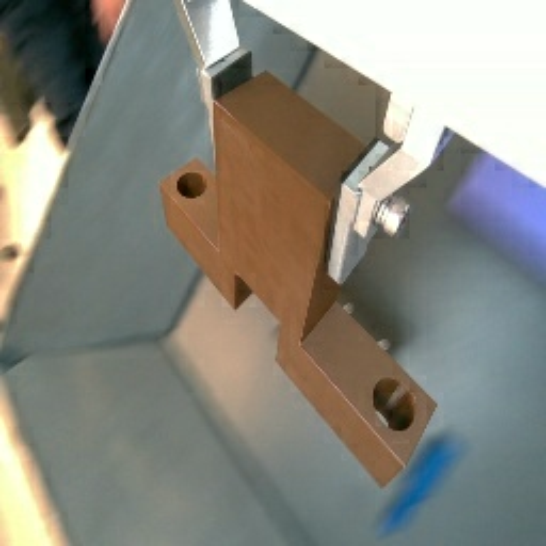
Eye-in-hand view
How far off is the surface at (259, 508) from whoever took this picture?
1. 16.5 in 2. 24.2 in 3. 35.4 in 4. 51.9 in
1
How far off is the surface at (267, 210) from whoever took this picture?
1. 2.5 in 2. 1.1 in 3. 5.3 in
3
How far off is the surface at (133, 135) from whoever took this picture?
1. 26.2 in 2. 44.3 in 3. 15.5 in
3
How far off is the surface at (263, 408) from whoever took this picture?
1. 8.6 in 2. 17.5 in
2
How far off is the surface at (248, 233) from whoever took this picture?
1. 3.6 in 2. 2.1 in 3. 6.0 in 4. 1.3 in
3
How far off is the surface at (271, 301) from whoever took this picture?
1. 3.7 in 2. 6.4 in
2
